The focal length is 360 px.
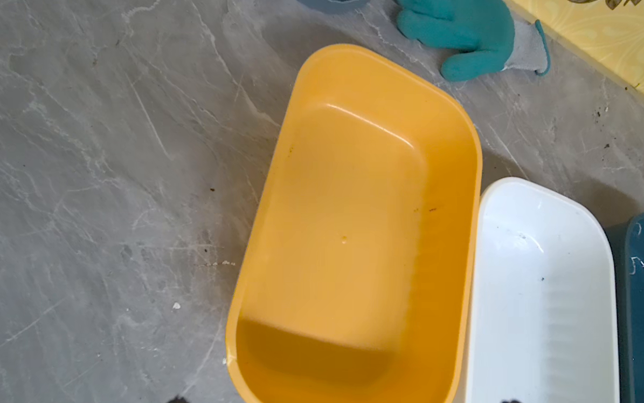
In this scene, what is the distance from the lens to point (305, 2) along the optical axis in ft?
1.126

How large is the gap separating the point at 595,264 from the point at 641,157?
10.66 inches

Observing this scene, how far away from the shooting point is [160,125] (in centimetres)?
27.6

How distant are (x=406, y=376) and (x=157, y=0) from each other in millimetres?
337

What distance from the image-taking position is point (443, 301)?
0.273 meters

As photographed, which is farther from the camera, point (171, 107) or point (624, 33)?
point (624, 33)

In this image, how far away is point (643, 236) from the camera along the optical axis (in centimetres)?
39.4

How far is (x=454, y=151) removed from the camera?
1.020 ft

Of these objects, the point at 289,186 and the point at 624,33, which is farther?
the point at 624,33

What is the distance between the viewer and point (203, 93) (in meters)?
0.293

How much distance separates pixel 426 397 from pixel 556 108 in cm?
38.3

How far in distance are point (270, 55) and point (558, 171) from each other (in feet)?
1.152

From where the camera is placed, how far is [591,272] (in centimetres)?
33.4

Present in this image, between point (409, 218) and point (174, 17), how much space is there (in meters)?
0.250

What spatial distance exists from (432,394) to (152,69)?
11.84 inches

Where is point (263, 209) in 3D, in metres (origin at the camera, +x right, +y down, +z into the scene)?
(-0.035, 0.005, 0.223)

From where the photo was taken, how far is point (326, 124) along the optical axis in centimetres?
31.9

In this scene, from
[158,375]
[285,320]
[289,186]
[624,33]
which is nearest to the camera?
[158,375]

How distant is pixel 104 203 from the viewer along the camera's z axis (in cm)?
25.2

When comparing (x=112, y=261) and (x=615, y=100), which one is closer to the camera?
(x=112, y=261)

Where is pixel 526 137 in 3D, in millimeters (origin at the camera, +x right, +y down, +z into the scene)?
(240, -69, 414)

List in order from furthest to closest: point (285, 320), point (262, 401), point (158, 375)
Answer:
point (285, 320) > point (158, 375) > point (262, 401)

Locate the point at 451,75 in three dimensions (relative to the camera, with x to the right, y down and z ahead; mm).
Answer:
(138, -123, 379)
